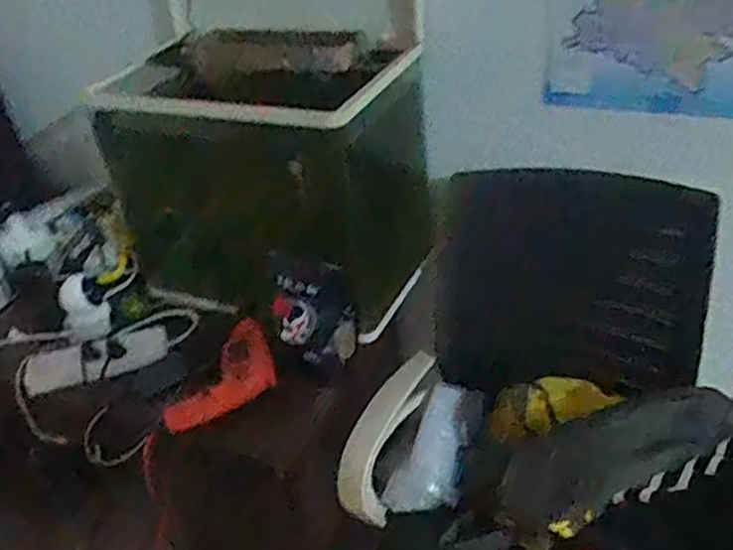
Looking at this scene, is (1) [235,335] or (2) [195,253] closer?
(1) [235,335]

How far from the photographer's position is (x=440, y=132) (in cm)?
116.4

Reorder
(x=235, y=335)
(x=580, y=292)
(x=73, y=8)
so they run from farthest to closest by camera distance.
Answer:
(x=73, y=8)
(x=580, y=292)
(x=235, y=335)

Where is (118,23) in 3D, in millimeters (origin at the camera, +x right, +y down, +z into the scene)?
(-523, -531, 1531)

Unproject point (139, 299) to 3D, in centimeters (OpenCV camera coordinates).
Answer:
(-42.4, 4.6, 135.6)

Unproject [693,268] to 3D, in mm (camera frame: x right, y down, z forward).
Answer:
(527, -10, 1167)

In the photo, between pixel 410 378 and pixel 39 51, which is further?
pixel 39 51

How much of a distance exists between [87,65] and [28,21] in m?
0.156

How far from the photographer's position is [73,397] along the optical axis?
1258 millimetres

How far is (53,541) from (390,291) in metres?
1.005

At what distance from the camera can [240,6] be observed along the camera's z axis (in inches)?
54.76

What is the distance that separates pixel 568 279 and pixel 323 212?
46.0 centimetres

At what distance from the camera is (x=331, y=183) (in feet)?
3.695

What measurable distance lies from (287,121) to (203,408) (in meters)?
0.465

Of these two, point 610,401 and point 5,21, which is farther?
point 5,21

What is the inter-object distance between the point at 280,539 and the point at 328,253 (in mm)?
571

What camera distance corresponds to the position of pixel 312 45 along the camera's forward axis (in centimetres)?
118.0

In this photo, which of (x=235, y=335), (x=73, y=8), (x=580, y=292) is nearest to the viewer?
(x=235, y=335)

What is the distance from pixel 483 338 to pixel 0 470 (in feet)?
3.538

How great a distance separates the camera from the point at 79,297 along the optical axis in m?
1.334

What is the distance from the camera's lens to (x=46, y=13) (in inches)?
61.26

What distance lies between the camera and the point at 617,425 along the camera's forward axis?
1211 millimetres

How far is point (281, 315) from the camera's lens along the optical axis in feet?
3.796
